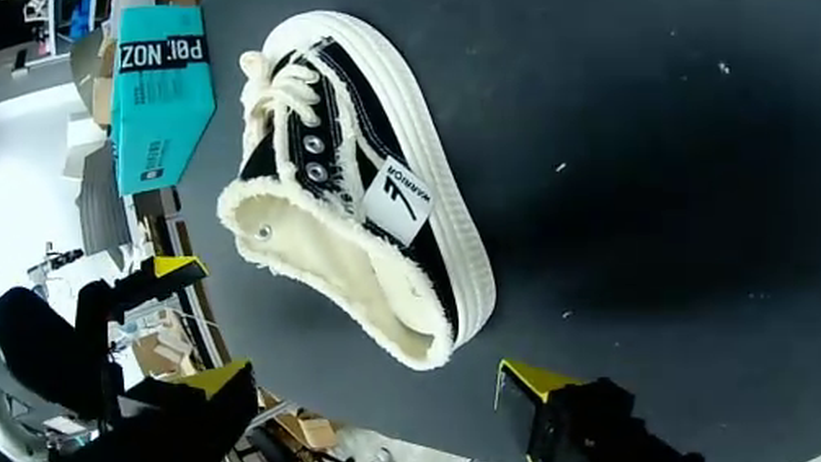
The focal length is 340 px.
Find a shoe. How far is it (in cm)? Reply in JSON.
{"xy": [350, 211], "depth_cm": 15.9}
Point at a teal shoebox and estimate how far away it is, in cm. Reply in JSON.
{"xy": [160, 97], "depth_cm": 38.2}
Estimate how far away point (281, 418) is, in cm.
190.4
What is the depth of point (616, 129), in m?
0.127
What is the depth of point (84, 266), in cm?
228.1
